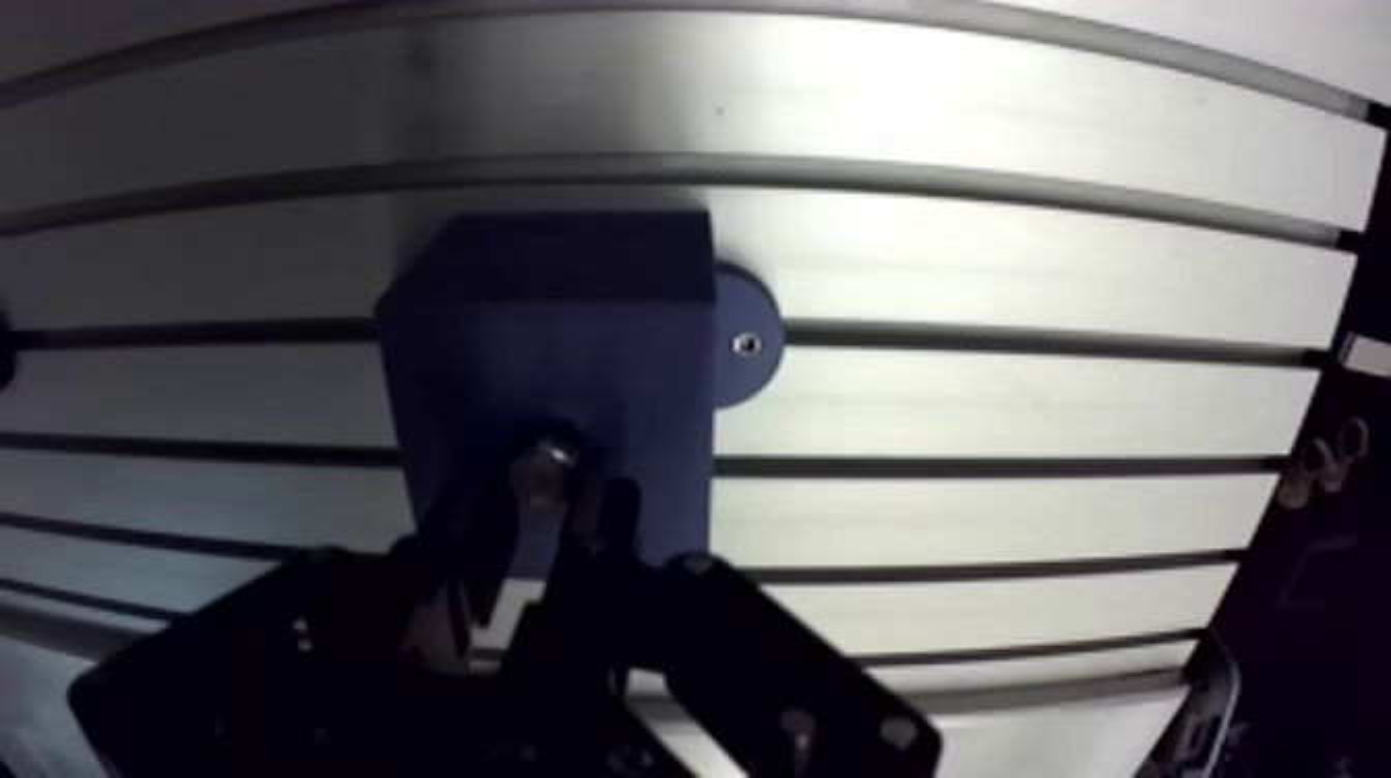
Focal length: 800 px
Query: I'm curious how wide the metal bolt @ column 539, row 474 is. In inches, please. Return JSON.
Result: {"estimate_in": 0.5}
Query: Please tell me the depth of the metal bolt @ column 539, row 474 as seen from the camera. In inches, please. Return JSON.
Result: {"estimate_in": 6.6}
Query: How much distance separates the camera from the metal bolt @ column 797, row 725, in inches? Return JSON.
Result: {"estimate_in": 3.7}
